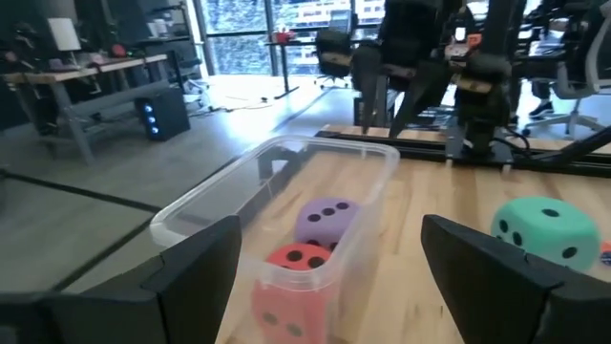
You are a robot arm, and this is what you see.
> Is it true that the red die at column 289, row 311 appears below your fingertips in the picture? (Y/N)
Y.
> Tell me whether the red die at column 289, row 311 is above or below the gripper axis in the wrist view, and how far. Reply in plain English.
Measured in the wrist cam image, the red die at column 289, row 311's vertical distance from the end effector's aim line is 13.8 centimeters down.
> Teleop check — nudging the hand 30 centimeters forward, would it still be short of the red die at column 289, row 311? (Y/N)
N
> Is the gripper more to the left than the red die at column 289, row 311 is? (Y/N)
N
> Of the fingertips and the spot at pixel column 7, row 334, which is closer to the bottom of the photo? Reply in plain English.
The spot at pixel column 7, row 334 is closer to the bottom edge than the fingertips.
